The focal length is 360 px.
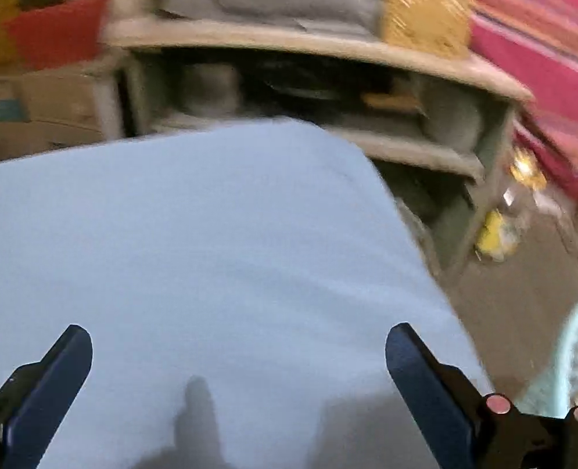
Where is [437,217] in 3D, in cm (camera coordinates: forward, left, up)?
(90.1, -39.9, 4.4)

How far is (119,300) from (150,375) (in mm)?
56

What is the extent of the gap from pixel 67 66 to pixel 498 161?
842 mm

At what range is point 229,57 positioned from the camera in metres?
0.683

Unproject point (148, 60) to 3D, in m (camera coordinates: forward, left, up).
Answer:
(0.606, 0.265, 0.345)

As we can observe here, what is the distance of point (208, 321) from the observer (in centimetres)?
19.4

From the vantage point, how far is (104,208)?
258mm

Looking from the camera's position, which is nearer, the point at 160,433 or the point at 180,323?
the point at 160,433

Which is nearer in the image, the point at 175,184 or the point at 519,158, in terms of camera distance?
the point at 175,184

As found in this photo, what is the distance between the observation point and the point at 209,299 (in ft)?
0.673

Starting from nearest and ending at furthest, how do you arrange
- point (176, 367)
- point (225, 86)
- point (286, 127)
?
point (176, 367)
point (286, 127)
point (225, 86)

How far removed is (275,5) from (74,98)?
40.6 cm

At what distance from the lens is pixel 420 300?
0.701ft

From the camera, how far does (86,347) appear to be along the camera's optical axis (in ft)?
0.311

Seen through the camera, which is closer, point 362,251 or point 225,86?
point 362,251

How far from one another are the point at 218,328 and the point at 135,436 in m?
0.076

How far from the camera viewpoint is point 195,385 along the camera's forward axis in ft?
0.537

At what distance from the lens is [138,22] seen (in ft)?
2.219

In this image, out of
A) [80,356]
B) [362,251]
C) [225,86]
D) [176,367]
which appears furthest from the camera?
[225,86]

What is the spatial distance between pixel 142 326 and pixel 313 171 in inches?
7.76

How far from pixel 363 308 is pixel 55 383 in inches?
6.69

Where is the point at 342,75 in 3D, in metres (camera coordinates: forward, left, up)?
(0.689, -0.119, 0.326)

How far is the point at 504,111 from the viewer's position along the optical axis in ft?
1.858
